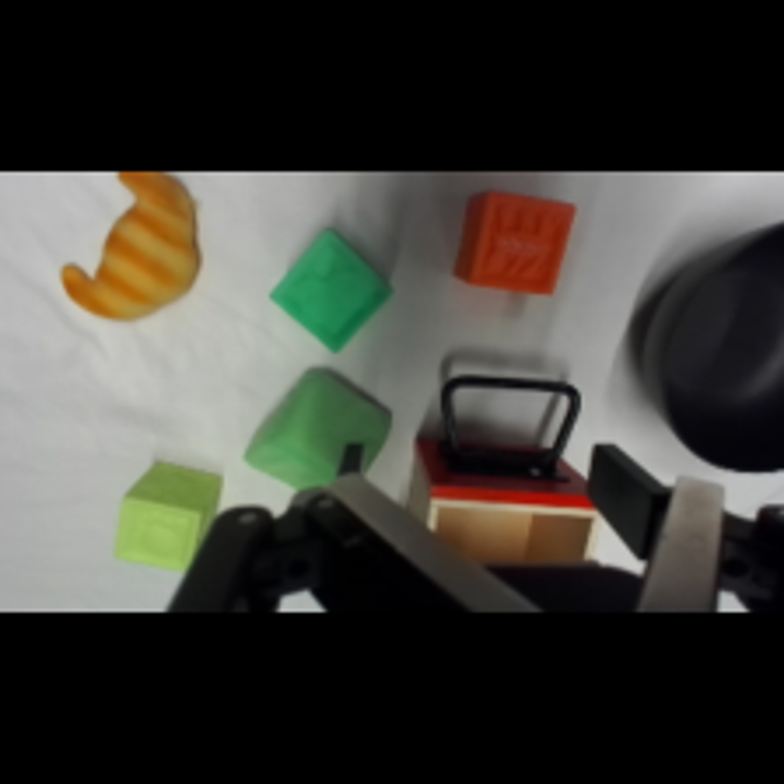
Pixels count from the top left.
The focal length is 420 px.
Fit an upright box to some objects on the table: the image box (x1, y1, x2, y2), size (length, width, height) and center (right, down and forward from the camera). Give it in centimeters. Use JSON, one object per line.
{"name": "orange block", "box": [455, 192, 578, 294], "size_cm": [6.0, 5.5, 5.2], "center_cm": [7.7, -9.9, 28.8]}
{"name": "toy croissant", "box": [63, 172, 200, 322], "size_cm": [10.9, 7.0, 2.6], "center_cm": [-17.2, -9.3, 29.1]}
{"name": "lime green block", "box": [245, 371, 392, 490], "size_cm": [9.2, 8.4, 4.5], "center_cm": [-5.5, 3.7, 32.9]}

